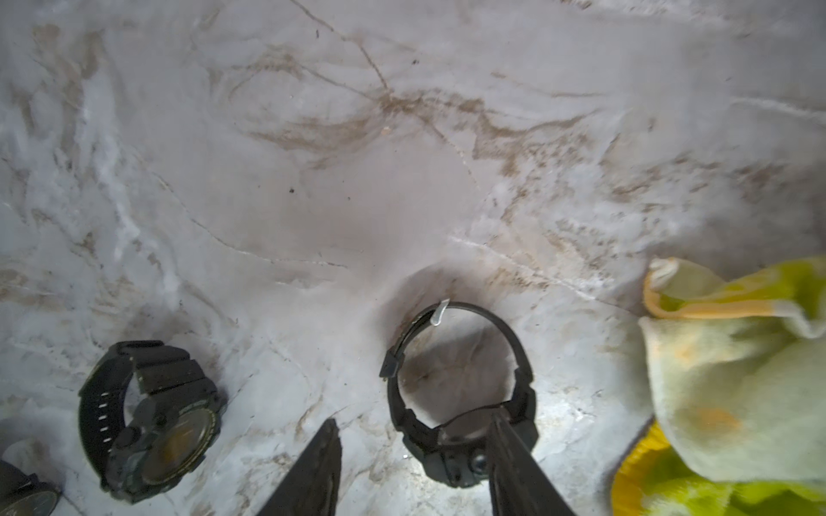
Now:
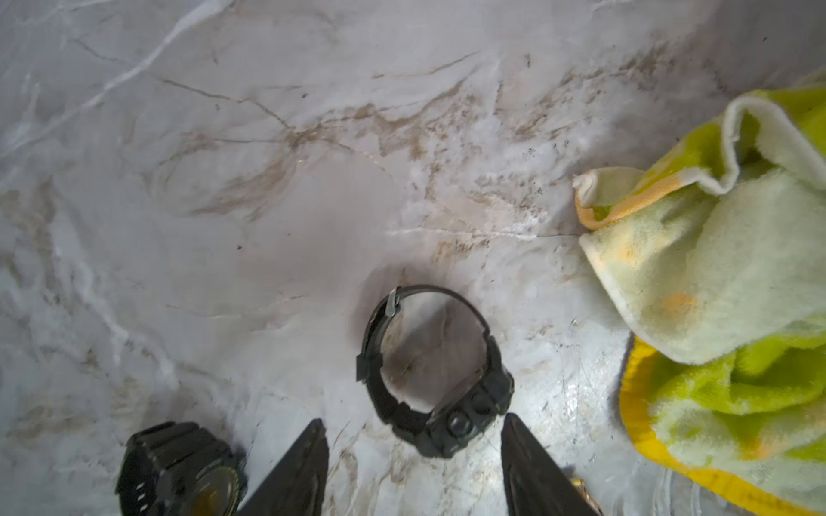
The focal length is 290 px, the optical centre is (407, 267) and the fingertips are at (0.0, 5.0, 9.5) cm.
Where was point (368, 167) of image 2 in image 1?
[455, 164]
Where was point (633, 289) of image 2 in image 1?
[675, 387]
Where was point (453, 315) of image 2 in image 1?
[486, 343]
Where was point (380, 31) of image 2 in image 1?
[518, 30]
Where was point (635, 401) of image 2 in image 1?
[630, 486]
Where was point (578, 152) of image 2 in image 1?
[664, 235]
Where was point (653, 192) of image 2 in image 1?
[738, 309]
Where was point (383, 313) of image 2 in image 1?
[427, 319]
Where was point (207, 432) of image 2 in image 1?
[197, 367]
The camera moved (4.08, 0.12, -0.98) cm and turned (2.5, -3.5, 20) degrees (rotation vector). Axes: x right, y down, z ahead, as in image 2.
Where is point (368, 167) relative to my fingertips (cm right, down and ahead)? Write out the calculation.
Same point in image 1: (455, 164)
Lens distortion: small
Corrected for the turn = (455, 164) rotated by (-2.5, 3.5, -20) degrees = (436, 164)
Disparity in x = 436 - 368 = 68 px
Pixels from centre = 436 - 407 = 29 px
Depth = (focal length * move right - pixels from centre * move ahead) / disparity = (290 * 4.08 - 29 * (-0.98)) / 68 = (1183.2 - (-28.42)) / 68 = 1211.62 / 68 = 17.8 cm
Right of the camera: about -2.4 cm
Down from the camera: about -5.8 cm
Offset = (right, down, depth) - fingertips = (-2.4, -5.8, 17.8) - (0.0, 5.0, 9.5) = (-2.4, -10.8, 8.3) cm
Between the fingers? no
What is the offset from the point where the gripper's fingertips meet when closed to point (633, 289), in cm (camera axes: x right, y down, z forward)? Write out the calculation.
Same point in image 1: (675, 387)
Lens distortion: small
Corrected for the turn = (675, 387) rotated by (-2.5, 3.5, -20) degrees = (743, 299)
Disparity in x = 743 - 633 = 110 px
Pixels from centre = 743 - 407 = 336 px
Depth = (focal length * move right - pixels from centre * move ahead) / disparity = (290 * 4.08 - 336 * (-0.98)) / 110 = (1183.2 - (-329.28)) / 110 = 1512.48 / 110 = 13.7 cm
Right of the camera = (x - centre x) * depth / focal length = (633 - 407) * 13.7 / 290 = 10.7 cm
Down from the camera = (y - centre y) * depth / focal length = (289 - 267) * 13.7 / 290 = 1.0 cm
Offset = (right, down, depth) - fingertips = (10.7, 1.0, 13.7) - (0.0, 5.0, 9.5) = (10.7, -4.0, 4.2) cm
Between the fingers? no
